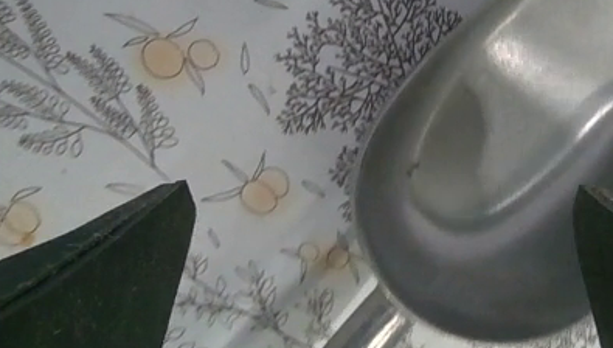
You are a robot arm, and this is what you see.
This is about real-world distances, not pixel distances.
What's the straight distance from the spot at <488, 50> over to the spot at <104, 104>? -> roughly 11 centimeters
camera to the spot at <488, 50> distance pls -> roughly 17 centimeters
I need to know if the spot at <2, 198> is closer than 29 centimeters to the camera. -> yes
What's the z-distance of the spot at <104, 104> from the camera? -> roughly 19 centimeters
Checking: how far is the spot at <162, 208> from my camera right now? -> roughly 14 centimeters
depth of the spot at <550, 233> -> roughly 18 centimeters
